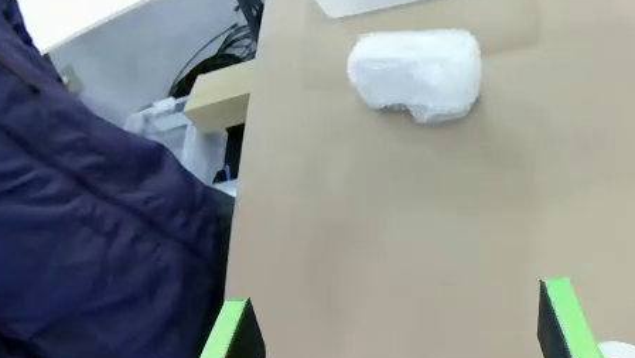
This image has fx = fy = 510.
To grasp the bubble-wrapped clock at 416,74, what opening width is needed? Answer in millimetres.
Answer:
104 millimetres
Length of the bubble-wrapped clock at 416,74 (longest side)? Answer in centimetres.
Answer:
15.5 centimetres
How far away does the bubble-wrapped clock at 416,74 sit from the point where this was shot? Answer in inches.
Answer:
22.1 inches
